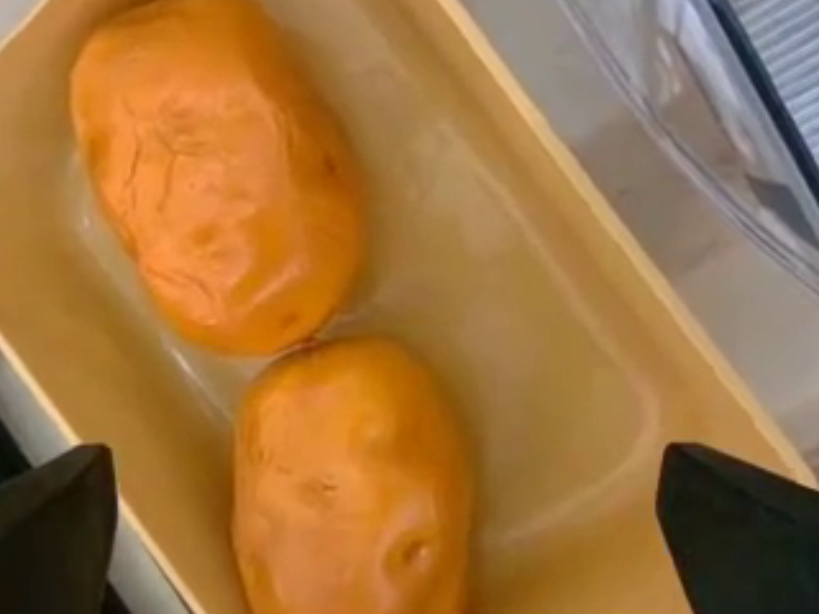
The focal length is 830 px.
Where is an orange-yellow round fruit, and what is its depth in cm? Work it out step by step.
Location: (351, 446)
Edges: (234, 511), (472, 511)
Span in the image = 472 - 234 = 238 px
Actual span ≈ 6.1 cm
Depth = focal length · actual span / span in the image = 830 · 6.1 / 238 = 21.3 cm
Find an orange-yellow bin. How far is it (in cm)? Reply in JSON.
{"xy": [513, 282], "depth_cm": 22.6}
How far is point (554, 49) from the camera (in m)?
0.21
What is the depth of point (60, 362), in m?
0.23
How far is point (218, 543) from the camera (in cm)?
23.2
